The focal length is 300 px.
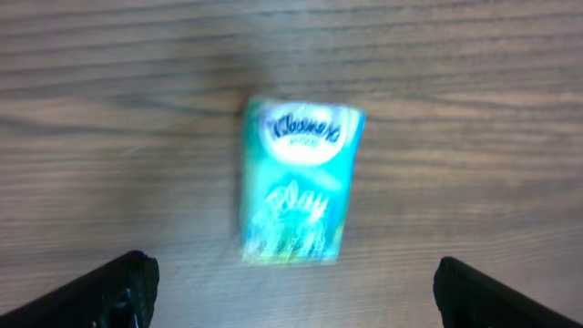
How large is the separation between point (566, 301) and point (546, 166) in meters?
0.118

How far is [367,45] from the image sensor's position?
0.144 meters

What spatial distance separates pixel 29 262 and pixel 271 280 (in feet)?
0.396

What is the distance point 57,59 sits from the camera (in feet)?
0.403

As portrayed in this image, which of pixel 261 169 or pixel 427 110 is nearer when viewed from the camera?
pixel 261 169

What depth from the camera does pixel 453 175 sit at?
173 millimetres

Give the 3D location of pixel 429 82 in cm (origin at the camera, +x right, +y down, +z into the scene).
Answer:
(7.2, -4.3, 15.5)

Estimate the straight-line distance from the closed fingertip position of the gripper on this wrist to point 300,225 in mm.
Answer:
36

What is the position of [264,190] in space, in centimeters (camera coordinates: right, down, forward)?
(-1.2, 1.1, 12.6)

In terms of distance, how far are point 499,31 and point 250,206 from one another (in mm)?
158

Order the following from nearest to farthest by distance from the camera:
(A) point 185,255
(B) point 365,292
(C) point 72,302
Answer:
(C) point 72,302 → (A) point 185,255 → (B) point 365,292

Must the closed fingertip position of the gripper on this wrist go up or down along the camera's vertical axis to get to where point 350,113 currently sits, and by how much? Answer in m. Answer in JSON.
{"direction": "up", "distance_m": 0.056}

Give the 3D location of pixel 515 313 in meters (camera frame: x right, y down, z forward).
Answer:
(0.048, 0.032, 0.063)

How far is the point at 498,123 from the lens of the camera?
17.0 centimetres

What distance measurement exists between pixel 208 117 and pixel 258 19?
0.050 metres

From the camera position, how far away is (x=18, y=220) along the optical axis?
0.450ft

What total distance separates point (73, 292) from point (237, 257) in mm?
101

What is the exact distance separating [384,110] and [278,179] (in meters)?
0.071

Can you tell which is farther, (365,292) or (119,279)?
(365,292)

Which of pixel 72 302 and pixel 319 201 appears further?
pixel 319 201

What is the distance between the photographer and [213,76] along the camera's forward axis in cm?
13.6

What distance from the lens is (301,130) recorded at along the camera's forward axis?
12.2 centimetres

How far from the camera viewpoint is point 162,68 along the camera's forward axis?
13.1 cm

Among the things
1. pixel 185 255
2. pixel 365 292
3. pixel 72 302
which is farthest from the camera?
pixel 365 292

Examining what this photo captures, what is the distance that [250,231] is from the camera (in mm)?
130

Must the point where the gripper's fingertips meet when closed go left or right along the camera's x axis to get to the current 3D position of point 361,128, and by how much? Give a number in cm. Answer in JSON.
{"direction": "right", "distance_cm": 3.1}

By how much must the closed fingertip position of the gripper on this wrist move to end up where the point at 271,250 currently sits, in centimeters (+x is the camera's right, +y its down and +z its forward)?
(-0.9, 0.4, 3.6)
